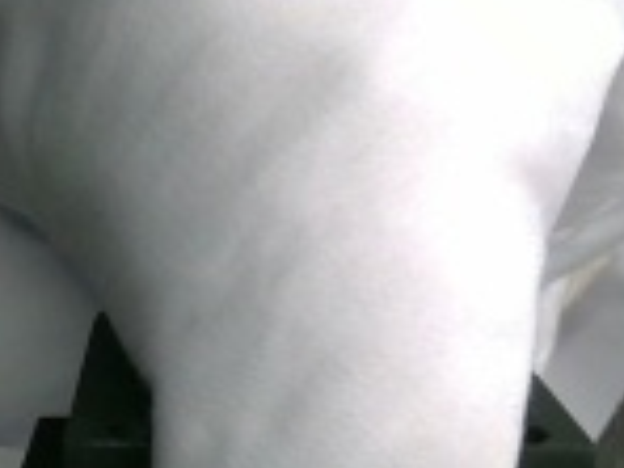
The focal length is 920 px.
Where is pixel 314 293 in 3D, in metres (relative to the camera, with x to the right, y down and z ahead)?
(0.000, 0.005, 0.076)

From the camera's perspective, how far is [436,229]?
77 mm

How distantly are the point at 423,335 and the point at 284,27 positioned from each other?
0.097 ft

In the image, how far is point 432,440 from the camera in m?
0.073

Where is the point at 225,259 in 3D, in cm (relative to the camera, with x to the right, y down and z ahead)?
(-0.8, 0.2, 8.0)

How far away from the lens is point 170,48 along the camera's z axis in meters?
0.085

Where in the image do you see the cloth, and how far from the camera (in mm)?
(322, 187), 78 mm

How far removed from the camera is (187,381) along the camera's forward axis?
0.257 ft

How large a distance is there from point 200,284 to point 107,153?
0.056 ft

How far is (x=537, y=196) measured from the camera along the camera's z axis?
0.279 feet

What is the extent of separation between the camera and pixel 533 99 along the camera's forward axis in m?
0.085

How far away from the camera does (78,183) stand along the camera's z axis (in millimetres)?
90

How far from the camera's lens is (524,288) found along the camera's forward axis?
0.082m

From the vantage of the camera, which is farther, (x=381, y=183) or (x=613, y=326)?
(x=613, y=326)

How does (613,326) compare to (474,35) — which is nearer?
(474,35)

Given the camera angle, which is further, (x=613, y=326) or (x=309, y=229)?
(x=613, y=326)

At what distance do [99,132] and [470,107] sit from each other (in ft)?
0.113
